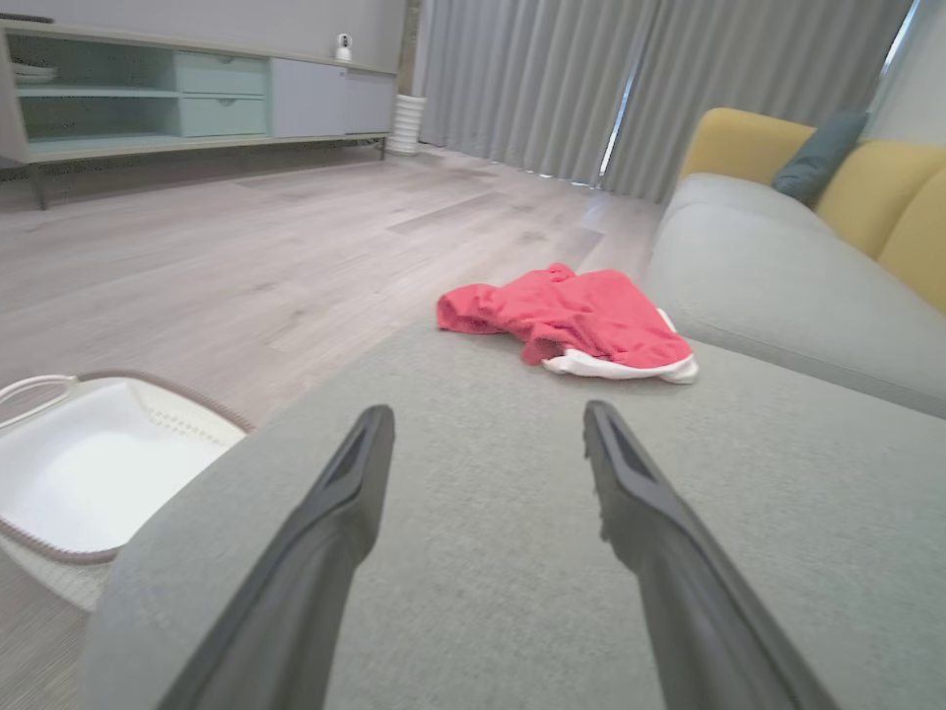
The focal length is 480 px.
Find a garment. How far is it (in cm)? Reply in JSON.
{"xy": [580, 315], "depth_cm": 40.1}
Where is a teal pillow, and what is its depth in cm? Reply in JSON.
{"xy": [817, 153], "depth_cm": 206.7}
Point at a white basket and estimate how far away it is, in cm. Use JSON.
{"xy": [180, 435], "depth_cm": 62.8}
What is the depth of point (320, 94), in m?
2.298
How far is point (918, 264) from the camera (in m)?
1.173
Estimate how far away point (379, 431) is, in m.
0.096
